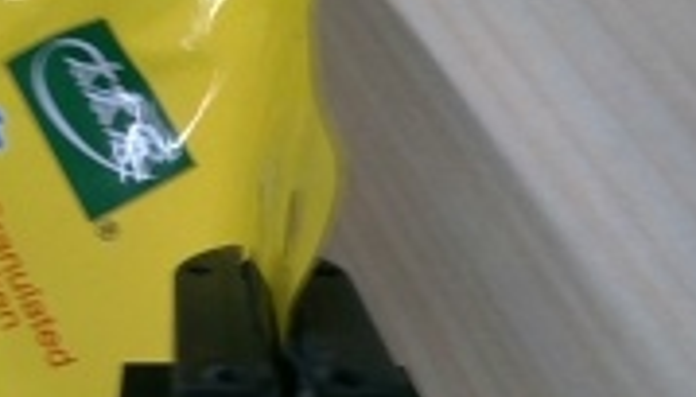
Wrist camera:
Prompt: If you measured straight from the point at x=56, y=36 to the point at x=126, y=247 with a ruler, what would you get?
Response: Around 35 millimetres.

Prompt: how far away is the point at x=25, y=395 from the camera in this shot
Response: Around 118 millimetres.

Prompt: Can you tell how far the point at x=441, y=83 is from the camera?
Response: Around 142 millimetres.

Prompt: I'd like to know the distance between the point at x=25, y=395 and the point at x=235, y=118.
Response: Around 51 millimetres.

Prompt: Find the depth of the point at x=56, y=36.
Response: Around 125 millimetres.

